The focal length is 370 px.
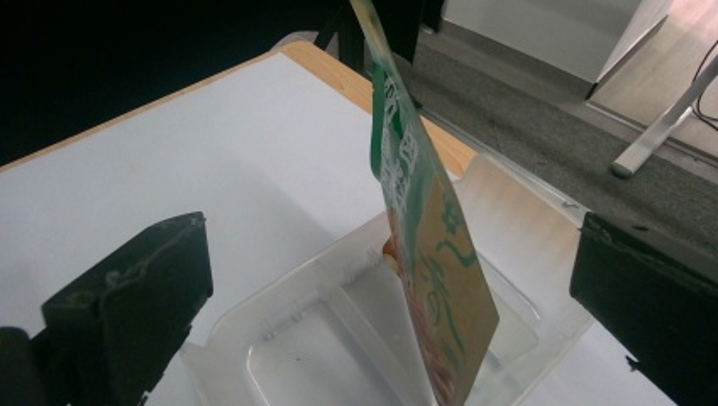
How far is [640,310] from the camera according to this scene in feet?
0.228

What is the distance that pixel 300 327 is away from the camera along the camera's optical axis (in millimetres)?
285

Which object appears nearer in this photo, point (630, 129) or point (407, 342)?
point (407, 342)

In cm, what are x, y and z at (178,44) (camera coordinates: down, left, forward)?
(-46.8, 53.2, 108.3)

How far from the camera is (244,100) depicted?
45.7 centimetres

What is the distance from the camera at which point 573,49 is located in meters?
1.456

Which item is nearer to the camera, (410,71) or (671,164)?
(671,164)

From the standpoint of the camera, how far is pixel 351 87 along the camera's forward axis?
0.497 m

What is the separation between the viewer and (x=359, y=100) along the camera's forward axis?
478mm

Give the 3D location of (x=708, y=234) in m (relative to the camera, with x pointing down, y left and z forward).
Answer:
(0.098, -1.079, 1.127)

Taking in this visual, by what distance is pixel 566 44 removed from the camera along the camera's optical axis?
57.49 inches

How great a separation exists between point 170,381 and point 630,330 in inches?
11.36

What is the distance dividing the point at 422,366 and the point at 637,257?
22.5cm

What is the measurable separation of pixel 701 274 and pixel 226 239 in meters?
0.329

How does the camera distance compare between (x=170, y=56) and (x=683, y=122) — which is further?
(x=683, y=122)

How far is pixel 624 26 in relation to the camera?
1291 mm

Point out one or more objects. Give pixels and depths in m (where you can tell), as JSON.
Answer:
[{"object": "clear plastic tray", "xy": [280, 337]}, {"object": "thin green-and-orange foil snack pouch", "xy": [424, 254], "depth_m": 0.153}]

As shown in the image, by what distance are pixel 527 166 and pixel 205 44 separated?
1147 millimetres
